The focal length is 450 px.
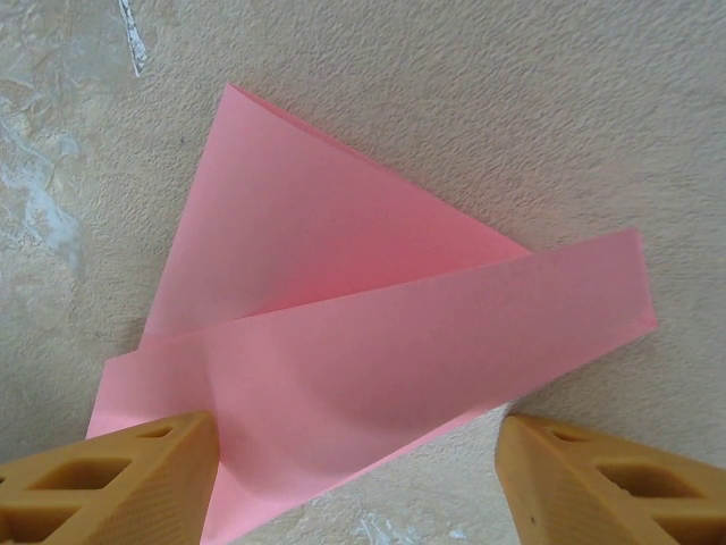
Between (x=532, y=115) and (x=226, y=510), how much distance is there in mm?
107

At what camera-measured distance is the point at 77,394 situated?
11.2 centimetres

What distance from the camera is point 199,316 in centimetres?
9.3

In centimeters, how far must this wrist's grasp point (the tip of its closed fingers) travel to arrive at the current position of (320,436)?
0.9

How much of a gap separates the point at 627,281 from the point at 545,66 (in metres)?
0.037

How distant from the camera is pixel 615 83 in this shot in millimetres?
63

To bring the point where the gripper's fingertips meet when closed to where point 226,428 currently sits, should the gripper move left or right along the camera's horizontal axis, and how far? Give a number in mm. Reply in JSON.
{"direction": "left", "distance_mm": 30}

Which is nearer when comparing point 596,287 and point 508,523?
point 596,287

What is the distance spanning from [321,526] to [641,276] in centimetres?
9.4

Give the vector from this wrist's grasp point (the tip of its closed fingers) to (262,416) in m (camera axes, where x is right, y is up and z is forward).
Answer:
(-0.021, 0.003, 0.001)

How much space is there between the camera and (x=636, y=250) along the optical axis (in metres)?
0.071

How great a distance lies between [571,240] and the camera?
2.85 inches

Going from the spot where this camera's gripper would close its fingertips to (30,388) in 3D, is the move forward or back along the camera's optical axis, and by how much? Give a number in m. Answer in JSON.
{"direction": "forward", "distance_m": 0.021}

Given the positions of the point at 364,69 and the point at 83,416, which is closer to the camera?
the point at 364,69

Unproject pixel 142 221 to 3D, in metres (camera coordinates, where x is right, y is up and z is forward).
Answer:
(-0.043, 0.009, 0.088)

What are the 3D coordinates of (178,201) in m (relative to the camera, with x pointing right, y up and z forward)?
(-0.034, 0.013, 0.084)

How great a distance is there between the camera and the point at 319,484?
3.88 inches

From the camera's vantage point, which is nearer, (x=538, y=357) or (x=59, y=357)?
(x=538, y=357)

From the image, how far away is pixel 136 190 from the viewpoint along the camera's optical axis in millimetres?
85

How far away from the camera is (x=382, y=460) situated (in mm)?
96

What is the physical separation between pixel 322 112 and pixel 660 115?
0.163 ft

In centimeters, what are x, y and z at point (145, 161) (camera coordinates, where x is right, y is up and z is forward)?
(-4.0, 2.0, 8.2)

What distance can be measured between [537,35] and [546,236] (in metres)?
0.030

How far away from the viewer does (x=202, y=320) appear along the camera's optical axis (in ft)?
0.304

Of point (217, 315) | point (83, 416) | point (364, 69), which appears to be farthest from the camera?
point (83, 416)

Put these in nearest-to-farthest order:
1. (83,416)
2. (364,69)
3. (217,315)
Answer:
(364,69), (217,315), (83,416)

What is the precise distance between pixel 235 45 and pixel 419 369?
0.064 meters
